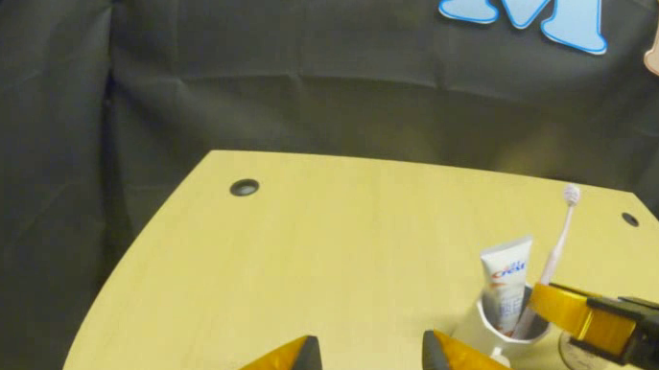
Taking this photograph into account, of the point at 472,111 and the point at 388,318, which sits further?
the point at 472,111

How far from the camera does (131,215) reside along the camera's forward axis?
92.9 centimetres

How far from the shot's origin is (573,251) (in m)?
0.422

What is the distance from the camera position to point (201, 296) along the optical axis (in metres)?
0.360

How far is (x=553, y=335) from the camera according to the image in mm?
264

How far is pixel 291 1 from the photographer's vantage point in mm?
569

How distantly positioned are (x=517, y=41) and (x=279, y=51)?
1.808 ft

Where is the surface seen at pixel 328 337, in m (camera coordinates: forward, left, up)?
(0.310, 0.006, -0.199)

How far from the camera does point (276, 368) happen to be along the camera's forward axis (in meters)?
0.106

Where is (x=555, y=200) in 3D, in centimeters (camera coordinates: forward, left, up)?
(58.9, -54.5, -3.2)

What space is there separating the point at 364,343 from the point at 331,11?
0.702m

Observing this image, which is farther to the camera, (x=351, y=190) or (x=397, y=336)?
(x=351, y=190)

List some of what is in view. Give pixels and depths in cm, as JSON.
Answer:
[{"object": "wooden desktop", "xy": [334, 245], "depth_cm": 46.2}, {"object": "white cup", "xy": [502, 330], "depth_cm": 21.8}, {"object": "toothpaste tube", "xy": [507, 272], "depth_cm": 20.2}]

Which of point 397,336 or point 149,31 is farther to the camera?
point 149,31

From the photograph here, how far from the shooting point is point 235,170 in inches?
26.63

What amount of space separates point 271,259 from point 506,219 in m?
0.448

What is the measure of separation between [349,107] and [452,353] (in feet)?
2.125

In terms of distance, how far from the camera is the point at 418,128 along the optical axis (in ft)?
2.262
